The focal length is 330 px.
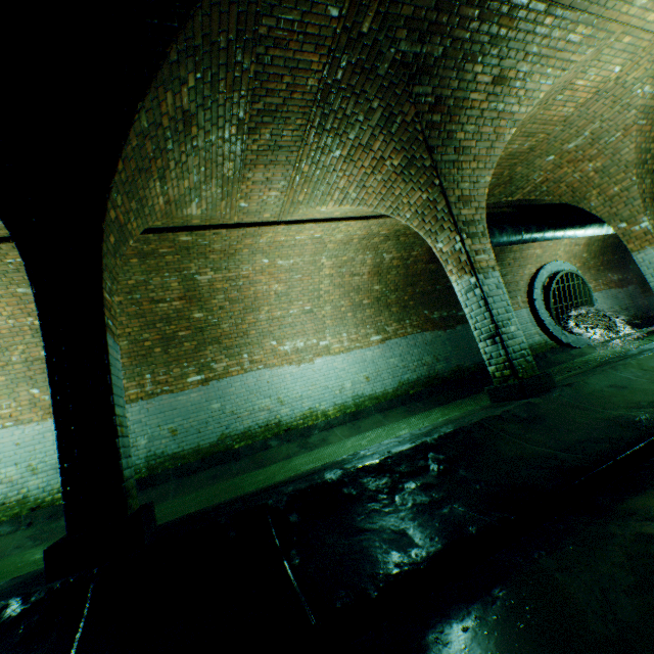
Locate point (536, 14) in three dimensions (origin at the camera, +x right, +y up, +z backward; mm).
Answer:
(2517, 3742, -3920)

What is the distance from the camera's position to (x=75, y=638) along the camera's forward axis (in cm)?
192

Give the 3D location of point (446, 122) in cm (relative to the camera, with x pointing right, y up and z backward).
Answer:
(160, 275, -439)

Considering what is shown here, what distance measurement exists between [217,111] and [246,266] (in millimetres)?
3999

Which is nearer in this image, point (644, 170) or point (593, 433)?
point (593, 433)

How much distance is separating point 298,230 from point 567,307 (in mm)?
11088

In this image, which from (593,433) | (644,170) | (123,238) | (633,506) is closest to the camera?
(633,506)

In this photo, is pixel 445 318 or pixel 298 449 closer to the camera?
pixel 298 449

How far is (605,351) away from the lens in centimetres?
1128

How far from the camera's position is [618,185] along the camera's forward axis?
6.76 meters

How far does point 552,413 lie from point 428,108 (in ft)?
13.3

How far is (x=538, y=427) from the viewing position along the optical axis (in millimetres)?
3514

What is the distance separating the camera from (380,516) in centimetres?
254

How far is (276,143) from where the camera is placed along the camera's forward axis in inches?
186

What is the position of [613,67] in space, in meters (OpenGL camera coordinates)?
(4.52, 4.08, -5.15)

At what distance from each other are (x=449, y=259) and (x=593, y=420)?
2746 millimetres

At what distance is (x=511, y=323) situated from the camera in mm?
4648

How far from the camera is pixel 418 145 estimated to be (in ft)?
14.7

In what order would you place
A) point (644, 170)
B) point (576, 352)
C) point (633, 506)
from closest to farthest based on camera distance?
point (633, 506) → point (644, 170) → point (576, 352)

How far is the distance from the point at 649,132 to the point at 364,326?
7.10 m

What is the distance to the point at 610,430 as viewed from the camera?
3152 millimetres

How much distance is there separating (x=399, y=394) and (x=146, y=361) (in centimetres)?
656
